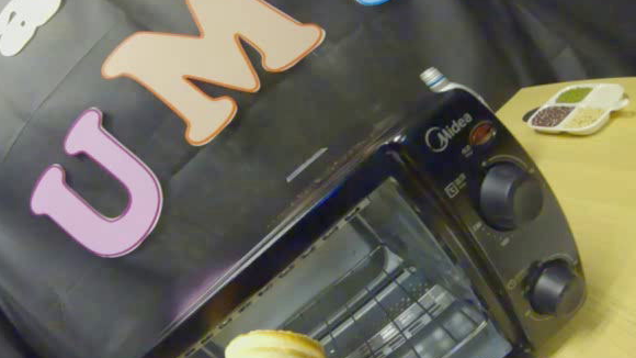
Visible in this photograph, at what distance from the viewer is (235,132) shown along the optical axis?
672 mm

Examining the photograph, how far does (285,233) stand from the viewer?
0.527 feet

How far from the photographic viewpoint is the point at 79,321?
27.15 inches

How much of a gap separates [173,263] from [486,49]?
878 mm

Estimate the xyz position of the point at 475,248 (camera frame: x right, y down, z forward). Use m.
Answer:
(0.083, 0.036, 0.173)

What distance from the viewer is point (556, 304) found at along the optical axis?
0.553 ft

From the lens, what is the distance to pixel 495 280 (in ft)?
0.582

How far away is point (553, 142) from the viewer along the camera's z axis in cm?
47.1

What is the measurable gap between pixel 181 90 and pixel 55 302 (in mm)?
670

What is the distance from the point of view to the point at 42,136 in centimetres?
64.8

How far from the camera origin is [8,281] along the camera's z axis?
2.158ft

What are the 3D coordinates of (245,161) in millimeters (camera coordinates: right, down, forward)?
(-137, -40, 680)

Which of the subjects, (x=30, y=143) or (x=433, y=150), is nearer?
(x=433, y=150)

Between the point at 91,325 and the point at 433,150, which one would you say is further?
the point at 91,325

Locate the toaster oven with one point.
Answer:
(390, 292)

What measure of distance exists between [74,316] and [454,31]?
46.57 inches

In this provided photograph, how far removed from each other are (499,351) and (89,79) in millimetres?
844

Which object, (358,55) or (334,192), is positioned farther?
(358,55)
